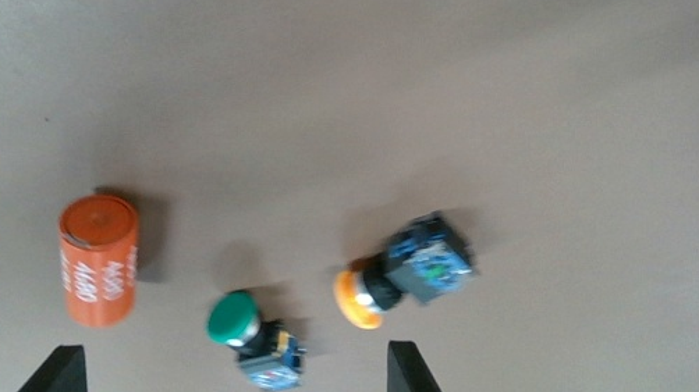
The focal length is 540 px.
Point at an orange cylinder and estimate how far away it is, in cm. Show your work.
Position in the image: (98, 260)
Edge pixels: (61, 260), (137, 260)
Span in the image = 137 − 61 = 76 px
Real span ≈ 4.4 cm
Distance = focal length × real span / span in the image = 540 × 4.4 / 76 = 31.3 cm
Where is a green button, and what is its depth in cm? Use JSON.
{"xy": [252, 337], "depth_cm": 36.2}
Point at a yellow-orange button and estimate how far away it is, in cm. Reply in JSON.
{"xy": [407, 271], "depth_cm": 30.2}
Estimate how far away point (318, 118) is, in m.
0.287
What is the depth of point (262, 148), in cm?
30.3
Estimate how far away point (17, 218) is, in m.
0.367
